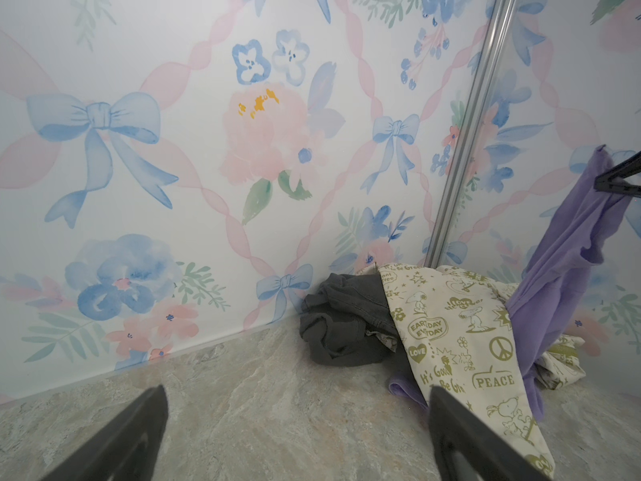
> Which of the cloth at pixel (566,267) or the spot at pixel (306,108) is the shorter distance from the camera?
the cloth at pixel (566,267)
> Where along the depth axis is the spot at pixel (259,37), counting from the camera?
41.7 centimeters
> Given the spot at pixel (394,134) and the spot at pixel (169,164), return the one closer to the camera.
the spot at pixel (169,164)
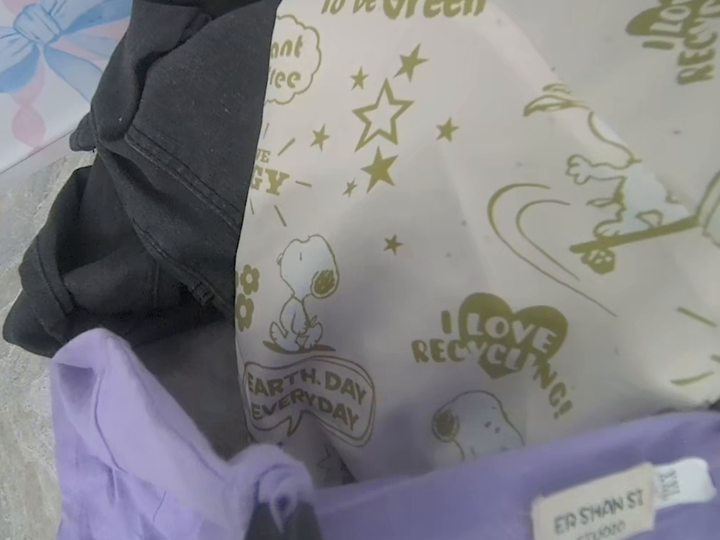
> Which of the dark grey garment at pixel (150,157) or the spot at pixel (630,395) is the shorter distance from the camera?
the spot at pixel (630,395)
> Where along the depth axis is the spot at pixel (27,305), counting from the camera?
25.7 centimeters
